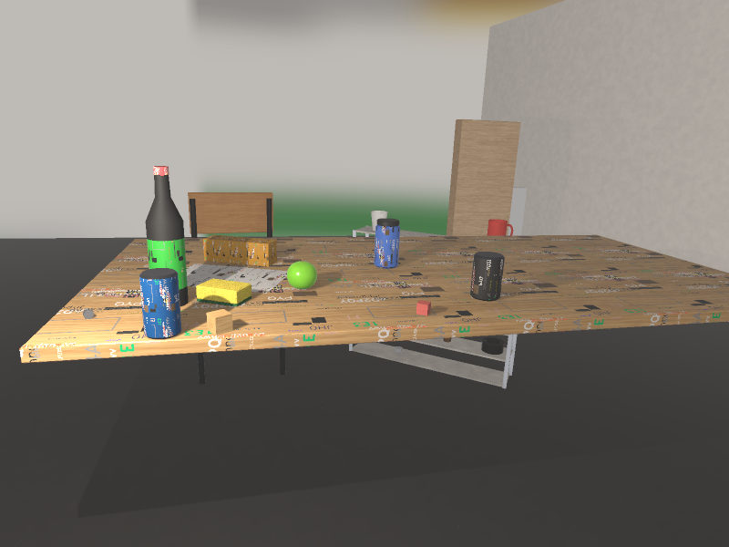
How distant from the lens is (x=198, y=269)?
1384 mm

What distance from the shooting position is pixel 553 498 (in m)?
1.651

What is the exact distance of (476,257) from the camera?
1.197 m

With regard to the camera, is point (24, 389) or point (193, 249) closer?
point (193, 249)

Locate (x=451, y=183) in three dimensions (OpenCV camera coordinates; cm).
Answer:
(51.2, -52.8, 288.6)

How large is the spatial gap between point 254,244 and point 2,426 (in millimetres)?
1388

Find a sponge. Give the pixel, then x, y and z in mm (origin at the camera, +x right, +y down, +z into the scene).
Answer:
(223, 292), at (-314, 42, 1096)

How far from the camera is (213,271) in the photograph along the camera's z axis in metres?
1.372

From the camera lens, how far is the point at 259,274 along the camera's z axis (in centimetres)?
135.3

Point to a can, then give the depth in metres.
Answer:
(160, 303), 0.889 metres

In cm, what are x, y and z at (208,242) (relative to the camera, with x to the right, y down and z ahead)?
(-46.4, -9.3, 145.9)

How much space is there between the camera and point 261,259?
1438mm

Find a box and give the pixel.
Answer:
(240, 250)

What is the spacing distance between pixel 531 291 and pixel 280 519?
1022 mm

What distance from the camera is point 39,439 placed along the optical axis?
6.079ft

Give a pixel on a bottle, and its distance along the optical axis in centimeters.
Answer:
[166, 232], 102.8 centimeters

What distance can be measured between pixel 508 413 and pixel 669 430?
660 millimetres

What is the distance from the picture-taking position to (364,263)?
4.975ft

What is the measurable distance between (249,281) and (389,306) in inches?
15.62

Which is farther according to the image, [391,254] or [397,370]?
[397,370]

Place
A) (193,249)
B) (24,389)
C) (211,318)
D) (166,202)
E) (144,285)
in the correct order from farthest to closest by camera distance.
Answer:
(24,389)
(193,249)
(166,202)
(211,318)
(144,285)
